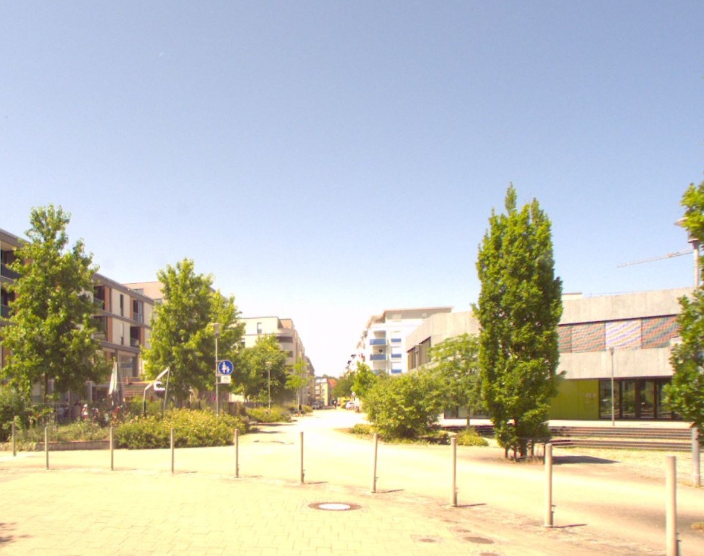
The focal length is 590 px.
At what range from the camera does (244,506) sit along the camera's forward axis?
7958mm

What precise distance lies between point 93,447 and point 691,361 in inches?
611

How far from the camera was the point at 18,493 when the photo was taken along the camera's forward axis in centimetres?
854

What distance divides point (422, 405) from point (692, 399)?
1485 cm

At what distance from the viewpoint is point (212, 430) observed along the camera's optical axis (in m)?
20.0

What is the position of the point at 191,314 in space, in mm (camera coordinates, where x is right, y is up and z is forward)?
(-8242, -1653, 29354)

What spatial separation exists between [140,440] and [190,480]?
8.40m

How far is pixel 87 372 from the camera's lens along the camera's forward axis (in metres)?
19.8

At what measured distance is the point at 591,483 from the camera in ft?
37.2

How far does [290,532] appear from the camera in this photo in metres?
6.39

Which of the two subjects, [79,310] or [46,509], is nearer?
[46,509]

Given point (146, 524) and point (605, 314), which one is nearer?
point (146, 524)

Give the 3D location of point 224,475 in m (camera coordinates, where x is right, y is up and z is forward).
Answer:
(-2.56, -3.91, 11.31)

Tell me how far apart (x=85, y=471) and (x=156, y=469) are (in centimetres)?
158

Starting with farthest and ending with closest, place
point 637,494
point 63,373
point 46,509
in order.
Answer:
point 63,373, point 637,494, point 46,509

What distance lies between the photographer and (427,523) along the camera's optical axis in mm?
7255

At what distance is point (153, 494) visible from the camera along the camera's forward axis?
8.80m

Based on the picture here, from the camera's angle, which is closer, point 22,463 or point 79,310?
point 22,463

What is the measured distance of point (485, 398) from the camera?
621 inches

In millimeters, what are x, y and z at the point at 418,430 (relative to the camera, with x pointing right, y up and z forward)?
(2336, -5573, 22481)

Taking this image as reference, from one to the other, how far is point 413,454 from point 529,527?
950 cm

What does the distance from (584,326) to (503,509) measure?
128ft

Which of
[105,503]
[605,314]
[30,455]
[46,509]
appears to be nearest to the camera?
[46,509]
